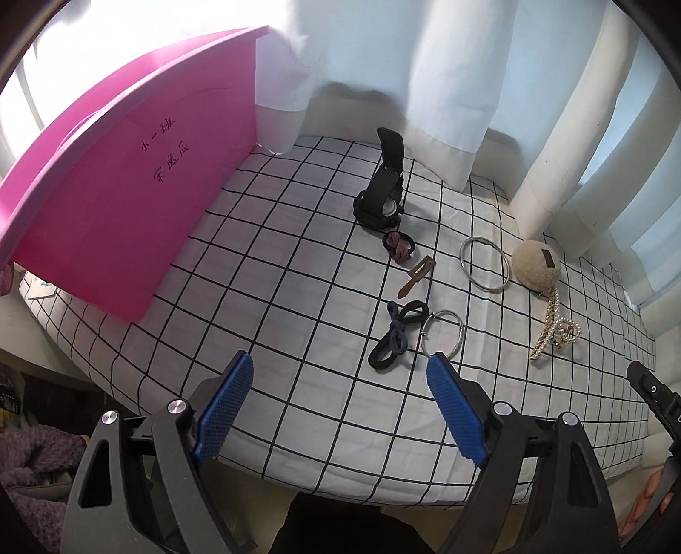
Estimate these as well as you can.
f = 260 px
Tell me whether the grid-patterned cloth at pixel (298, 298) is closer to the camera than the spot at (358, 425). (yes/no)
No.
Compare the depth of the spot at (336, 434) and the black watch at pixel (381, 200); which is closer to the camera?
The spot at (336, 434).
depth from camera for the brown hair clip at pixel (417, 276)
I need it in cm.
25.6 centimeters.
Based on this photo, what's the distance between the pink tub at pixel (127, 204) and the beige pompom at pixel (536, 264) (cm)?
40.2 centimeters.
